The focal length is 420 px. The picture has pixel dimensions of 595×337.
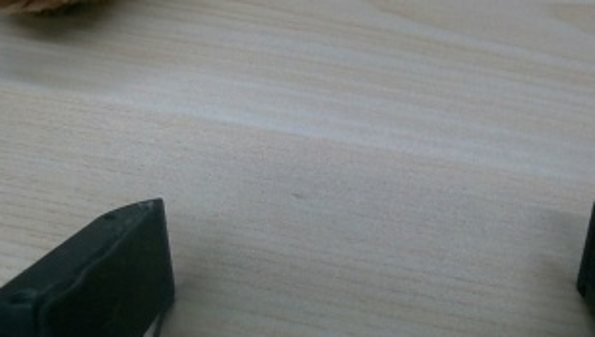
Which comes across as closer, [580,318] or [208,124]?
[580,318]

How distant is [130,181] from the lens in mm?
116

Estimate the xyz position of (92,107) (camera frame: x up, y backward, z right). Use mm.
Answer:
(18, -130, -60)

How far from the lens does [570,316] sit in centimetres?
8.8

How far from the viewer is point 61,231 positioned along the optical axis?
0.111 m

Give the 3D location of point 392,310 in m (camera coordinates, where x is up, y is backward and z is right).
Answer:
(-0.032, -0.093, 0.022)

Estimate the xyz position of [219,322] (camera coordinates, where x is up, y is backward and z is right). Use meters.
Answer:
(-0.035, -0.096, -0.017)

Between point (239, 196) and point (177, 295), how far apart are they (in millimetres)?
28

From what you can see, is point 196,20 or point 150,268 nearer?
point 150,268

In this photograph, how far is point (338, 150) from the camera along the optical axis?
11.5 cm

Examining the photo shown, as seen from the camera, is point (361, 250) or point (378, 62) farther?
point (378, 62)

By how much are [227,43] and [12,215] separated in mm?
77

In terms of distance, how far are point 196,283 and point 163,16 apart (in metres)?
0.092

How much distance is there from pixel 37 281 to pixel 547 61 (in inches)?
5.43

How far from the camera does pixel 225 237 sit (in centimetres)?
10.6

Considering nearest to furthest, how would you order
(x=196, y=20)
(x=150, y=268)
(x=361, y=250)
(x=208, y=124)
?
(x=150, y=268) → (x=361, y=250) → (x=208, y=124) → (x=196, y=20)

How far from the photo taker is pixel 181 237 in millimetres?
107

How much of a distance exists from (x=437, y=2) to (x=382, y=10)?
0.062ft

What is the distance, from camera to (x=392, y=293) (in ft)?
0.312

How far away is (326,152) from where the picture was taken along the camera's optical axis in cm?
11.5

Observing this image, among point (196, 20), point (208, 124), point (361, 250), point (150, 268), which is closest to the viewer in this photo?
point (150, 268)

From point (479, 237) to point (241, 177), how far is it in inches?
2.48

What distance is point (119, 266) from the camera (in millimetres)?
68
